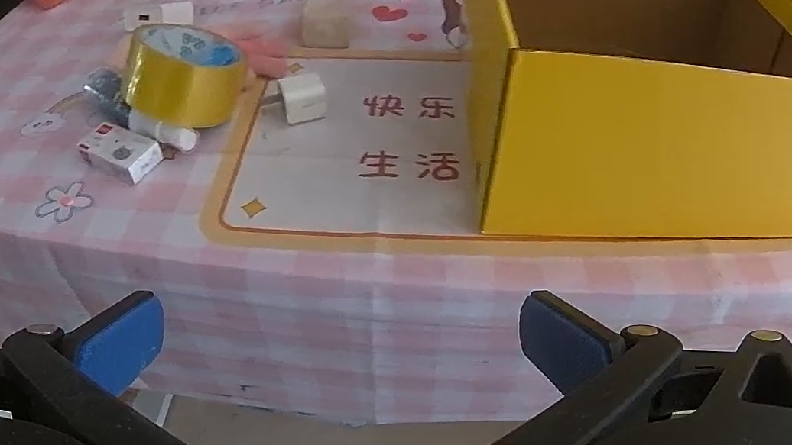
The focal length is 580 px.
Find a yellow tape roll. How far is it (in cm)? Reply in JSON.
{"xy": [185, 77], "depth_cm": 33.4}
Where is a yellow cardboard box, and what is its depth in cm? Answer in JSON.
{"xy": [652, 91], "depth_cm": 22.7}
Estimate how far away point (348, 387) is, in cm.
35.5
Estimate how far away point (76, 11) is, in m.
0.555
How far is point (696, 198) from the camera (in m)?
0.265
